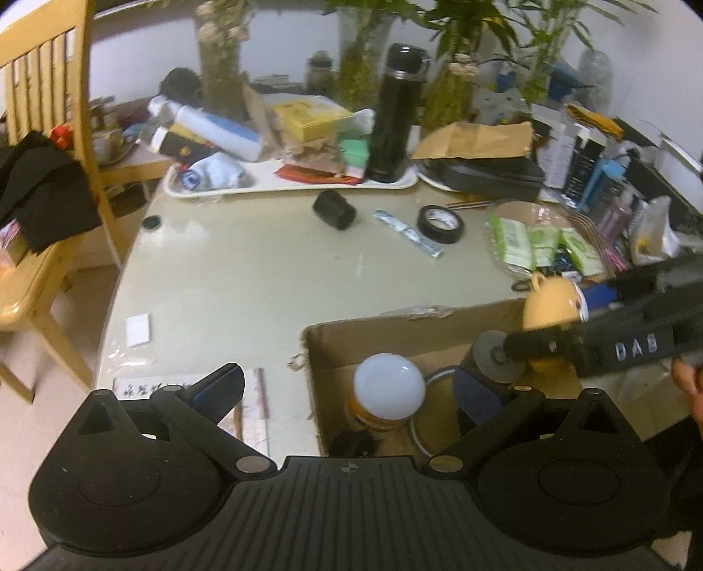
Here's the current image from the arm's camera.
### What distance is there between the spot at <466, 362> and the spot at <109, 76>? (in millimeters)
1308 millimeters.

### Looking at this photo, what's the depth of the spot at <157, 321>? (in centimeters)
30.7 centimeters.

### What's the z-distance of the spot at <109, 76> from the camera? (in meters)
0.703 meters.

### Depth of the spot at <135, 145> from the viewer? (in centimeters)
71.5 centimeters.

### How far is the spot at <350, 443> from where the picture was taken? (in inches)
8.7 inches.

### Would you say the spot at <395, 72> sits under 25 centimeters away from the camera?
No.

